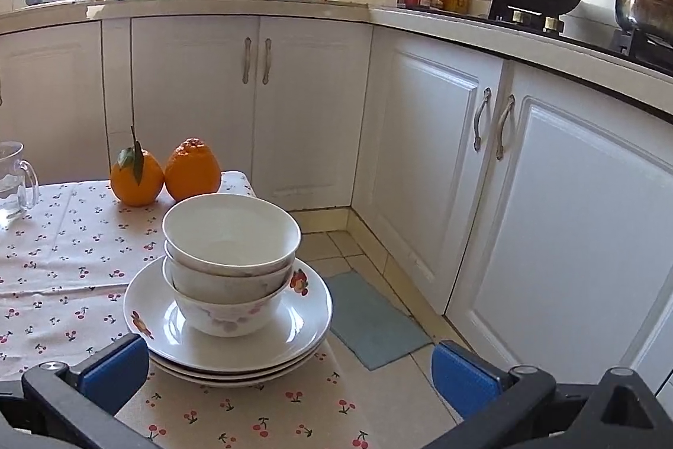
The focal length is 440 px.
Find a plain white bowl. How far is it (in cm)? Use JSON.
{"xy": [222, 234], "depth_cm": 37.2}
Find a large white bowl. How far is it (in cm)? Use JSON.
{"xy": [209, 288], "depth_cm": 31.6}
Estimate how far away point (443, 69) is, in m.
0.983
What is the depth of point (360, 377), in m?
1.060
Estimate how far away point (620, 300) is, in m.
0.586
